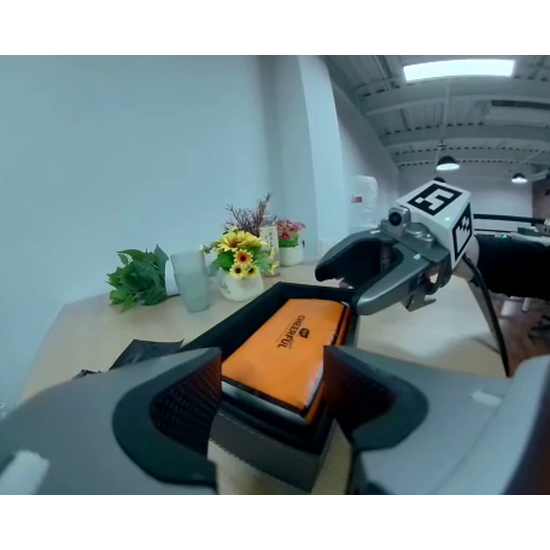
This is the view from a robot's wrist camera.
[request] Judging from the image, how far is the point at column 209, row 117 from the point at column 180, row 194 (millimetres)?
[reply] ~469 millimeters
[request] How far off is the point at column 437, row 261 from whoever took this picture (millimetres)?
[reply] Around 152 millimeters.
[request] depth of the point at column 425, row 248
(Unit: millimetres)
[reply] Roughly 168 millimeters from the viewpoint.
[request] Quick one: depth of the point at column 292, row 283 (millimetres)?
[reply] 284 millimeters or so.
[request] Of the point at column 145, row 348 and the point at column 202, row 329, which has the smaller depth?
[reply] The nearer one is the point at column 145, row 348.
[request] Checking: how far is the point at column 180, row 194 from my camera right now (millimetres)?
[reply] I'd estimate 747 millimeters.
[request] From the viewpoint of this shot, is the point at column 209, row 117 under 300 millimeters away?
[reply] nope
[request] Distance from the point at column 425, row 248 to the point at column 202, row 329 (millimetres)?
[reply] It's about 380 millimeters.
